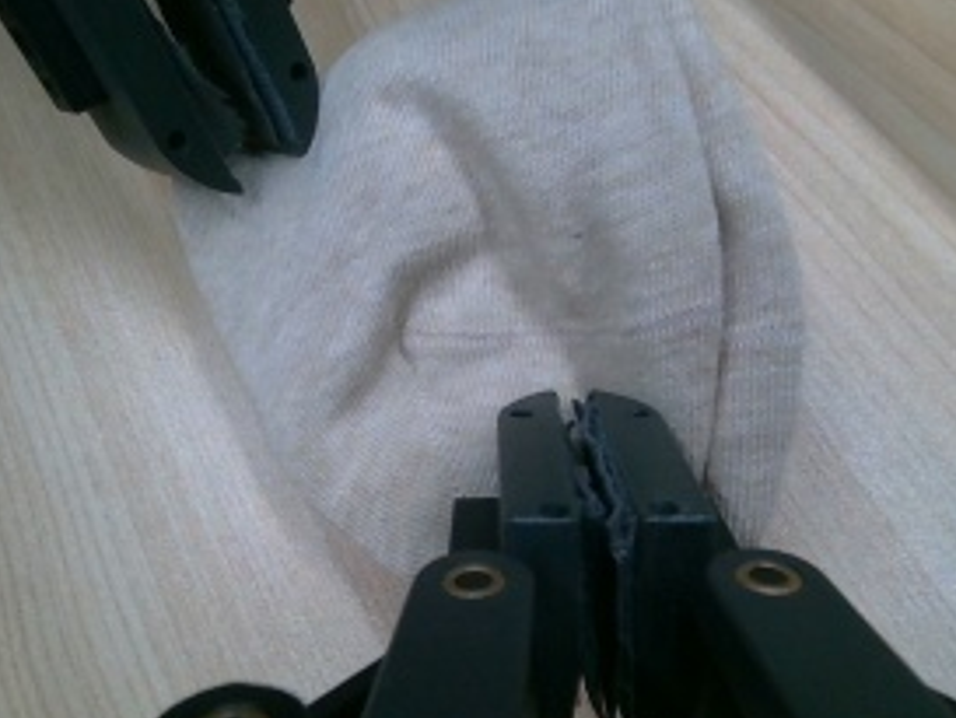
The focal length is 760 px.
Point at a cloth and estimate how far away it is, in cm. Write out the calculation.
Location: (516, 239)
Edges: (207, 295), (790, 247)
Apparent size = sqrt((790 - 207)^2 + (295 - 247)^2) = 585 px
Real size ≈ 8.1 cm
Depth = focal length * real size / apparent size = 760 * 8.1 / 585 = 10.5 cm
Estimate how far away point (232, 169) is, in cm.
12.5
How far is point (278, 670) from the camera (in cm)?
11.5
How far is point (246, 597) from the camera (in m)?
0.119
